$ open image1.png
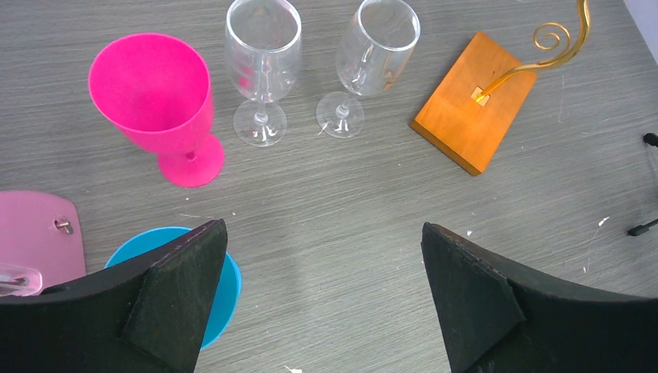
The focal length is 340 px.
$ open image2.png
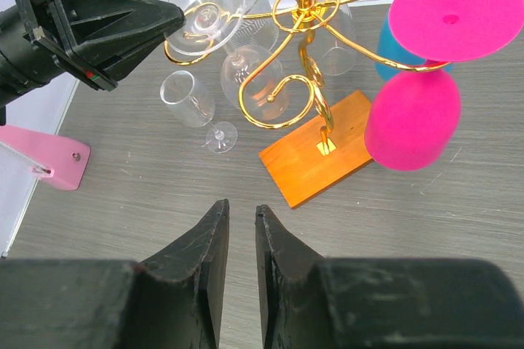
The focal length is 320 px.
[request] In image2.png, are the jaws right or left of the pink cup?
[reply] Left
